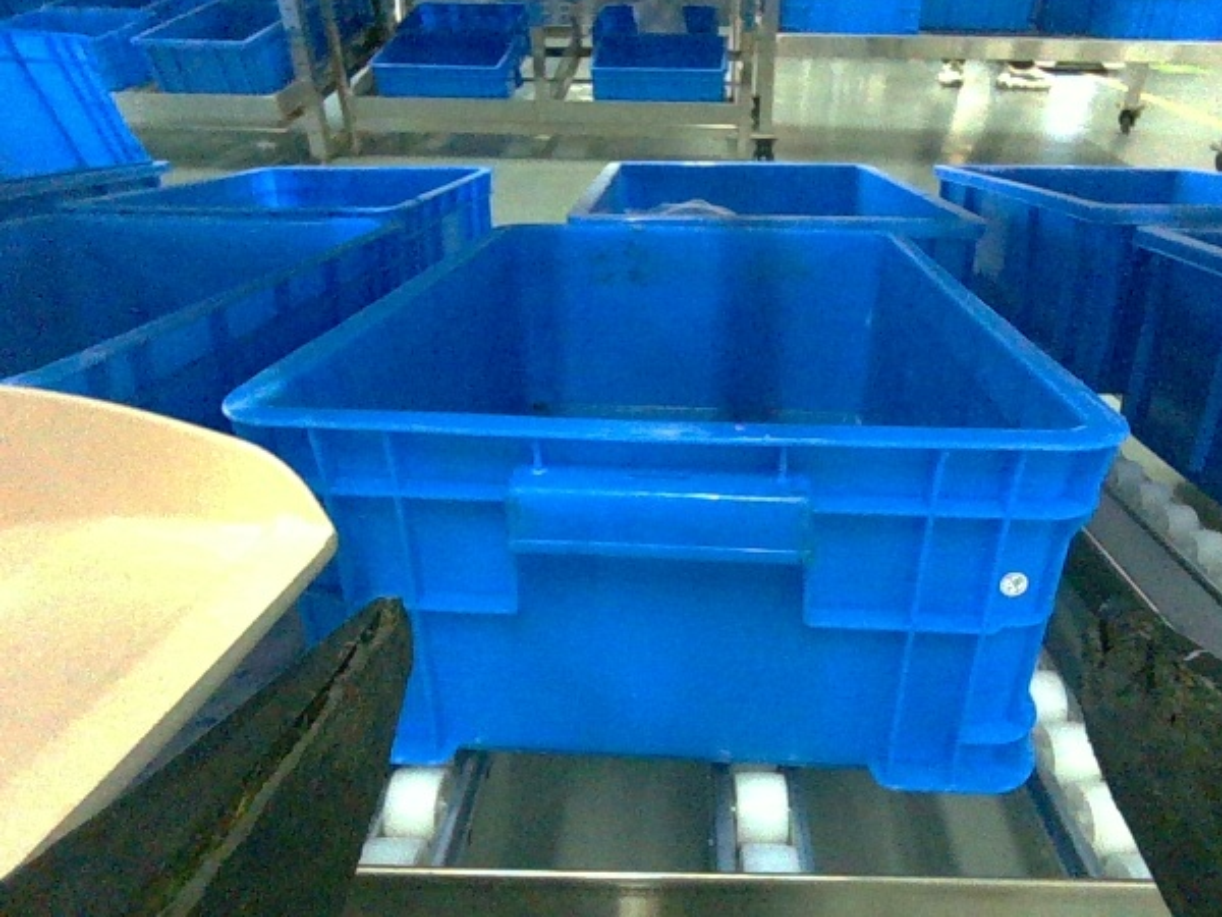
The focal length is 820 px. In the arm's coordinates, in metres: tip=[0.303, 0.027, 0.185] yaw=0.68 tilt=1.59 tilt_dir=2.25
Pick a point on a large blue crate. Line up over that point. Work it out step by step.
Large blue crate: at (693, 492)
Going straight down, the gripper lands: below the image
Offset right in the image ~ -0.002 m
Offset up in the image ~ 0.150 m
Image right, in the arm's axes = (cos(yaw), sin(yaw)) = (cos(0.68), sin(0.68)) = (0.778, 0.629)
Image up, in the arm's axes = (-sin(yaw), cos(yaw)) = (-0.629, 0.778)
Move = offset right * image right + offset up * image up = -0.002 * (0.778, 0.629) + 0.150 * (-0.629, 0.778) = (-0.096, 0.115) m
New position = tip + move = (0.303, 0.027) + (-0.096, 0.115) = (0.207, 0.142) m
Length of the move = sqrt((-0.096)**2 + 0.115**2) = 0.150 m
Lined up to begin with (within 0.02 m)? 0.150 >= 0.02, so no
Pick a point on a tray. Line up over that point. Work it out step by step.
Tray: at (123, 591)
Going straight down, the gripper lands: below the image
Offset right in the image ~ -0.184 m
Offset up in the image ~ 0.121 m
Image right, in the arm's axes = (cos(yaw), sin(yaw)) = (cos(0.68), sin(0.68)) = (0.778, 0.629)
Image up, in the arm's axes = (-sin(yaw), cos(yaw)) = (-0.629, 0.778)
Move = offset right * image right + offset up * image up = -0.184 * (0.778, 0.629) + 0.121 * (-0.629, 0.778) = (-0.219, -0.022) m
New position = tip + move = (0.303, 0.027) + (-0.219, -0.022) = (0.084, 0.005) m
Length of the move = sqrt((-0.219)**2 + (-0.022)**2) = 0.220 m
Lined up to begin with (within 0.02 m)? 0.220 >= 0.02, so no
